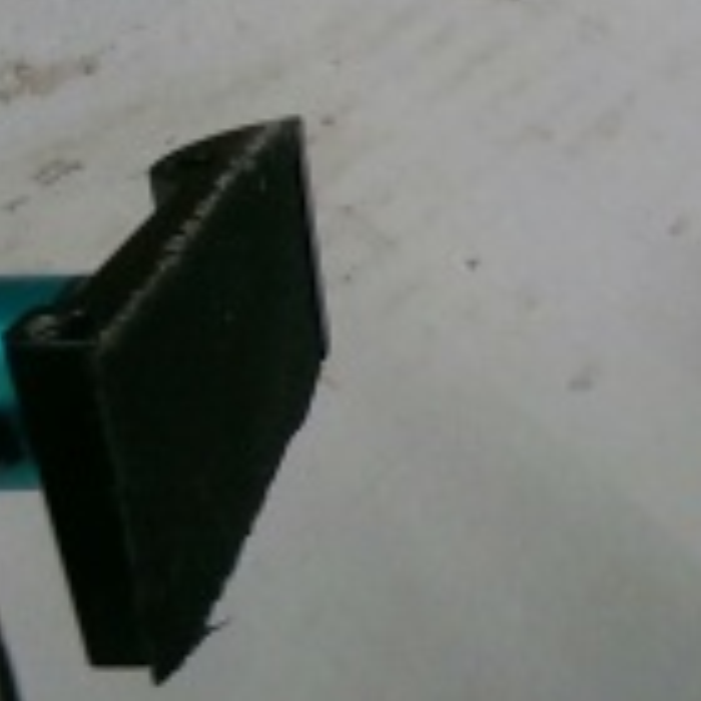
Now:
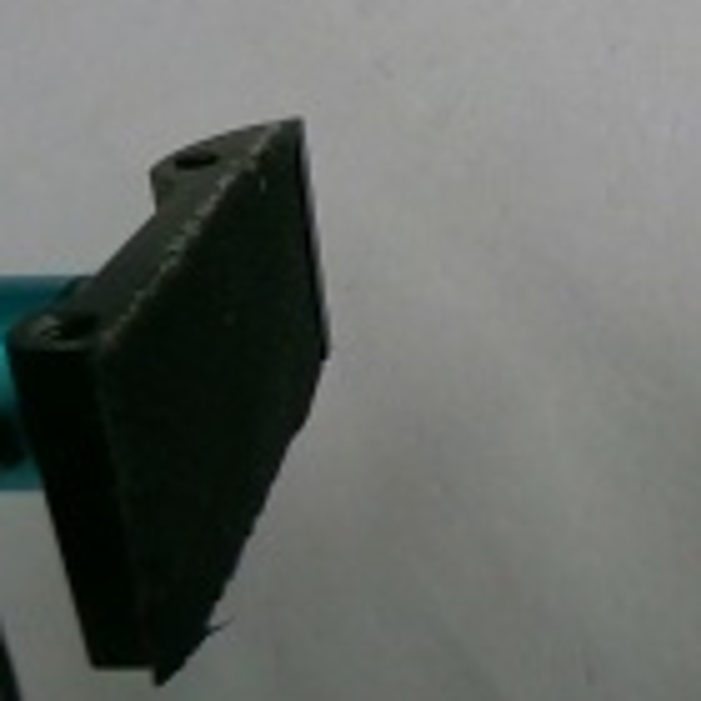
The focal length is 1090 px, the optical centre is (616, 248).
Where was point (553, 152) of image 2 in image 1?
[415, 648]
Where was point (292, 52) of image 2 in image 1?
hidden
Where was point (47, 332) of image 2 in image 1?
on the gripper
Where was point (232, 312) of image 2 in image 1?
on the gripper
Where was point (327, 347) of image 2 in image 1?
on the gripper
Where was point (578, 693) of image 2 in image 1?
out of view
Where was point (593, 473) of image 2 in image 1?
out of view
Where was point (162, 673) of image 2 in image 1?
on the gripper
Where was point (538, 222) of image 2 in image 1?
out of view
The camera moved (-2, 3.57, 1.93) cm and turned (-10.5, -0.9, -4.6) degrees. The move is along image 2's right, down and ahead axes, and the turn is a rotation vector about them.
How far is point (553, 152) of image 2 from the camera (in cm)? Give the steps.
In image 1: (415, 648)
Lens distortion: small
Without the rotation = (415, 648) rotated by (10.5, 0.9, 4.6) degrees = (420, 417)
Disparity in y = 417 - 152 = 265 px
Pixels from centre = 417 - 248 = 169 px
Depth = (focal length * move down - pixels from centre * move ahead) / disparity = (1090 * 3.57 - 169 * 1.93) / 265 = (3891.3 - 326.17) / 265 = 3565.13 / 265 = 13.5 cm
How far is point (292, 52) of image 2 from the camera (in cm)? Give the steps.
In image 1: hidden, so can't triangulate
Estimated depth ~ 13.9 cm
